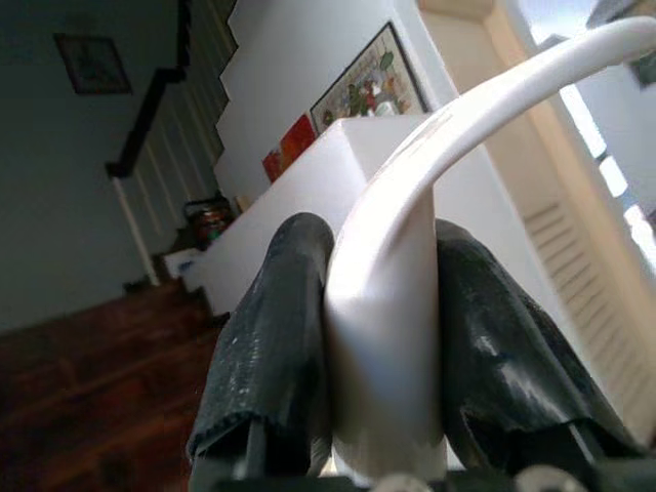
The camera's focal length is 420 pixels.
1. Tell me how far into the scene pixel (x=399, y=323) sits, measured from the camera.
0.063 meters.
2. What's the spatial distance between pixel (x=332, y=397) and pixel (x=413, y=311)?
0.019 meters.
3. Please tell me the depth of pixel (x=373, y=408) as seen from the camera.
0.065 meters.
4. I'd like the distance from the camera to pixel (x=413, y=311).
0.063 meters.
5. Depth of pixel (x=332, y=397) from the viewer?
0.066 meters.
6. How far off is pixel (x=433, y=243) from whoever took this picture?
0.065 meters.
7. Is pixel (x=234, y=316) less than 0.1 meters away from where the picture was taken?
Yes.
8. Report the depth value at pixel (x=385, y=403).
0.065 meters.
